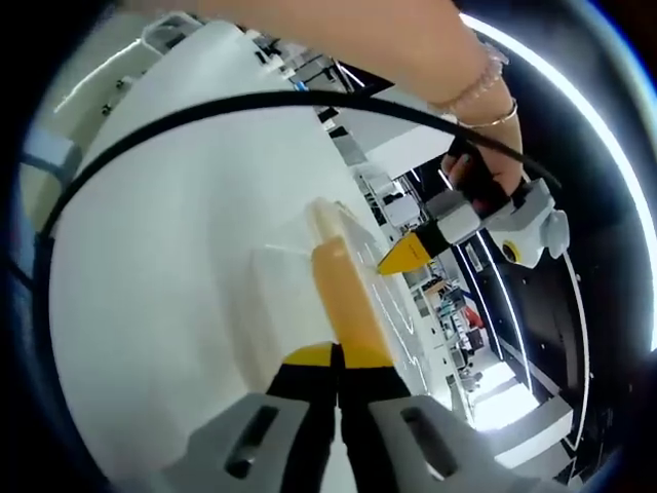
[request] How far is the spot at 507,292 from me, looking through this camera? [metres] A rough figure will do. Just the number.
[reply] 3.71
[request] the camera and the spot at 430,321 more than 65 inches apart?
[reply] Yep.
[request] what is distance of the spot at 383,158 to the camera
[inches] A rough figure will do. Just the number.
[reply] 118
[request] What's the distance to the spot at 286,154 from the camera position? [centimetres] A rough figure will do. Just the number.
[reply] 38
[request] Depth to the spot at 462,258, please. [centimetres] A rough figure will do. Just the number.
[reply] 596
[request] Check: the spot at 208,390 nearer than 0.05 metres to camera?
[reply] Nope.
